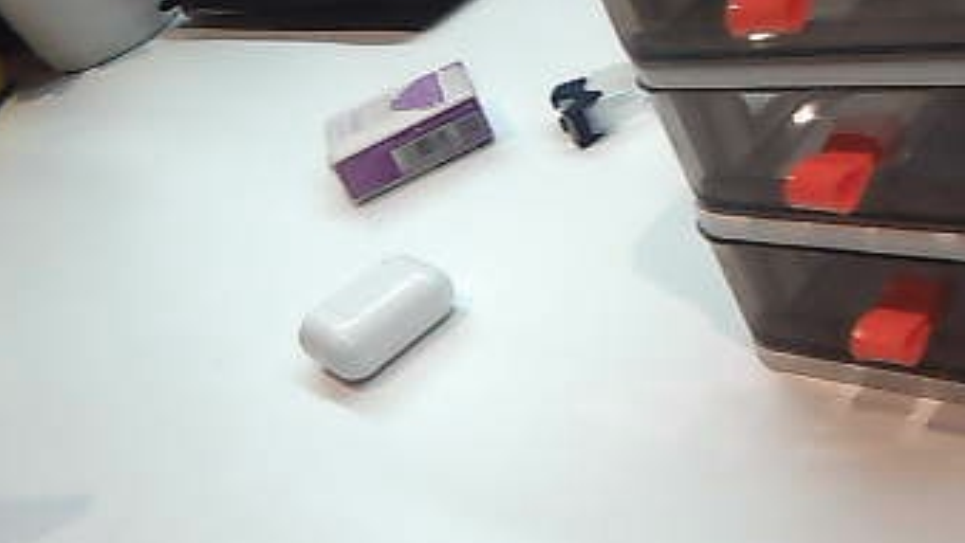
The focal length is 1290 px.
Tell me how long the white-and-purple box is, end to end.
[a] 0.073 meters
[b] 0.326 meters
[c] 0.154 meters
[a]
For this image, determine the depth of the white-and-purple box.
[a] 0.594 meters
[b] 1.221 meters
[a]
